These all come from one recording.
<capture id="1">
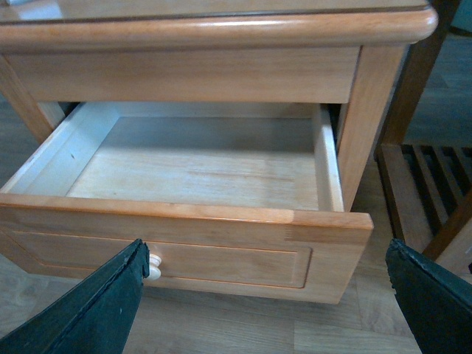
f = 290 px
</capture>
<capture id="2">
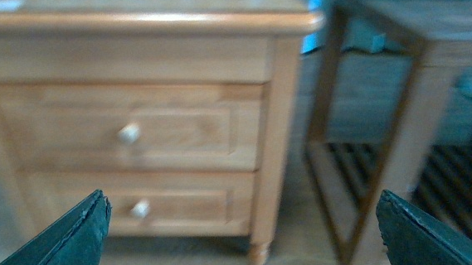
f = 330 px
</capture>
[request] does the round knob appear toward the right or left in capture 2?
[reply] left
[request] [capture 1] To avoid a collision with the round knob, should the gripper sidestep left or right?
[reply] right
